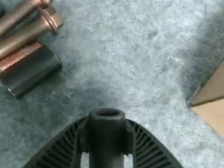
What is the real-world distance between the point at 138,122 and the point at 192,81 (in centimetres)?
5.1

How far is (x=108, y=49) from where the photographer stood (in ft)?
0.511

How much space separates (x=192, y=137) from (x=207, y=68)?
5.4 centimetres

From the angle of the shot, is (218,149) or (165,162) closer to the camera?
(165,162)

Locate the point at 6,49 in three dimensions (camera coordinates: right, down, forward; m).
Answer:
(-0.063, -0.020, 0.135)

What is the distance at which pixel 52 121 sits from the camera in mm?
138

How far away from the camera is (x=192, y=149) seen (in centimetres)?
14.9

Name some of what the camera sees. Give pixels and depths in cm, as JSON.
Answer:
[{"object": "black sleeve", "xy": [105, 160], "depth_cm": 11.1}]

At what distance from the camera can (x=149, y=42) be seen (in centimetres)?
16.3

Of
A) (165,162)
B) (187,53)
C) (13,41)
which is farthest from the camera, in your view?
(187,53)

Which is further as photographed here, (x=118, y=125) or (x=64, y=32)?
(x=64, y=32)

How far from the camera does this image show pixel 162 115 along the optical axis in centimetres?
15.1

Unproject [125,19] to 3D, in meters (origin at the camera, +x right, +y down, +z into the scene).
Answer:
(0.010, -0.048, 0.165)

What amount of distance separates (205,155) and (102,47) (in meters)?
0.101

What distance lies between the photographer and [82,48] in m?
0.152

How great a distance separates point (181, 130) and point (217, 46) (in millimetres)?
75

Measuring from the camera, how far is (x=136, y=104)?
150mm

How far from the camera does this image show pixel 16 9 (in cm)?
14.3
